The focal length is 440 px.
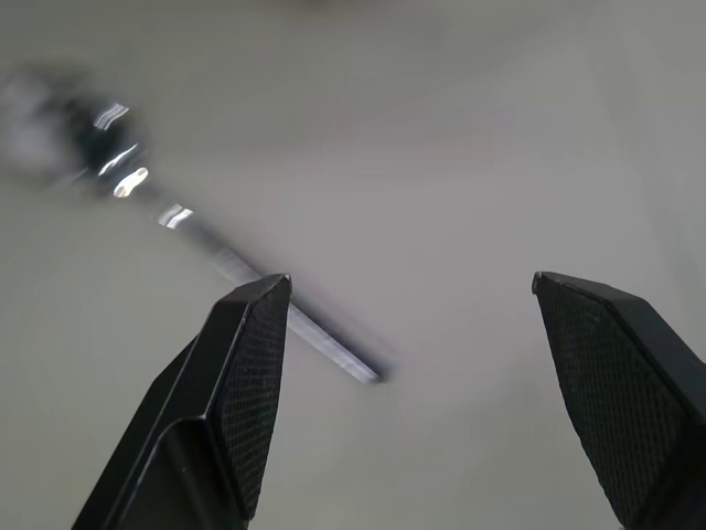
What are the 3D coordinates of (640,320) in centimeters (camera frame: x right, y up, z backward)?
(4.8, -0.9, -7.0)

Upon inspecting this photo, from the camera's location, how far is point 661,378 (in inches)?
2.37

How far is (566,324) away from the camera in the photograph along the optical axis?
0.283ft

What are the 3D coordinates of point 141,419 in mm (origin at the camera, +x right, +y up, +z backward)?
(-28, -21, -58)

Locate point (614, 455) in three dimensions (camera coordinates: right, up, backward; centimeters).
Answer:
(4.3, -3.1, -6.9)

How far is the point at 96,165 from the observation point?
17.0cm

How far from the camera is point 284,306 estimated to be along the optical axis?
0.10 metres

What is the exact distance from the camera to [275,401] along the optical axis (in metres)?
0.09

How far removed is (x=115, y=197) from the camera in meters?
0.17

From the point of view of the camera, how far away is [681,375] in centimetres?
6.0

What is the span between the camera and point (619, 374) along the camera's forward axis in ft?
0.22

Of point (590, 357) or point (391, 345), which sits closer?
point (590, 357)

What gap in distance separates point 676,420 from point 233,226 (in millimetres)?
151

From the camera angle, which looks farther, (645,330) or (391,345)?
(391,345)

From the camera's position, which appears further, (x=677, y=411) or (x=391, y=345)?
(x=391, y=345)

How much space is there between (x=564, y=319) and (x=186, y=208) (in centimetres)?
14.1

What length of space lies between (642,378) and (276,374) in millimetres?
63

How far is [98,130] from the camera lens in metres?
0.17

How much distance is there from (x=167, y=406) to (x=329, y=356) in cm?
10.3
